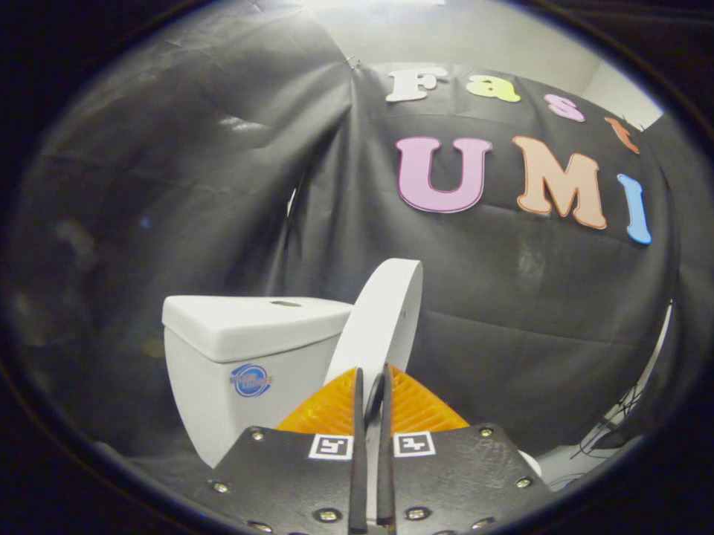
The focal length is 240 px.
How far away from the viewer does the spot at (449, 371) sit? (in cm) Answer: Estimated at 67.6 cm.
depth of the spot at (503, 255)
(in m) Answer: Estimated at 0.679 m.
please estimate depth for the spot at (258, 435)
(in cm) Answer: 6.3 cm, roughly.
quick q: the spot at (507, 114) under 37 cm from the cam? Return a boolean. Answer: false
